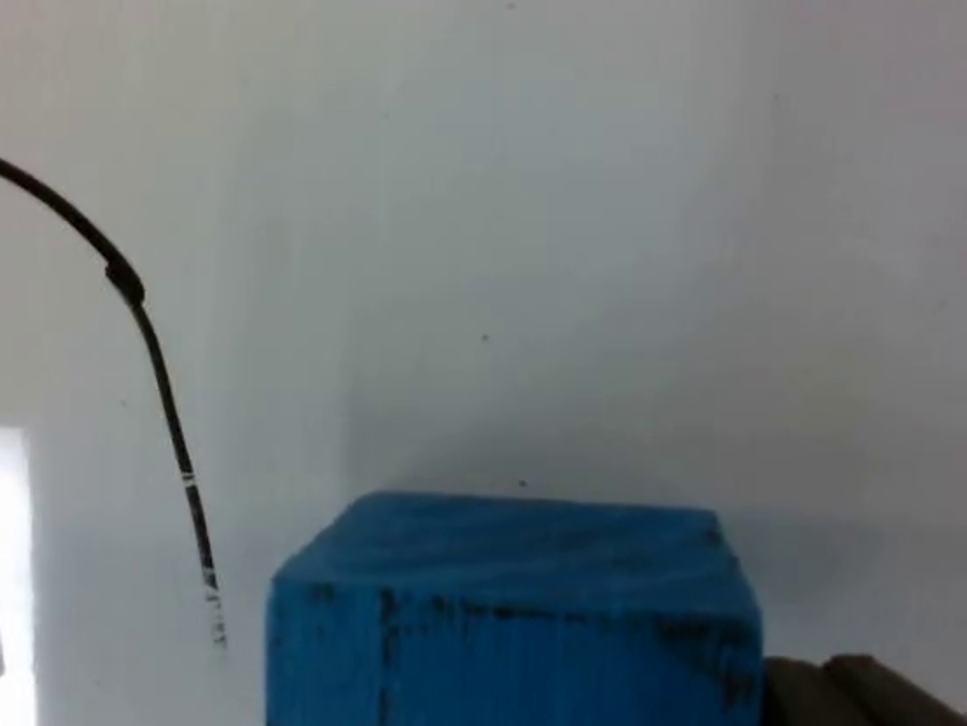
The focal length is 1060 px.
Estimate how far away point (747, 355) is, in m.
0.143
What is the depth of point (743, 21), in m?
0.138
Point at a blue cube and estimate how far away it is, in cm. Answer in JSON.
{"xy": [512, 670], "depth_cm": 10.3}
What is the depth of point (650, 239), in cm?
14.4
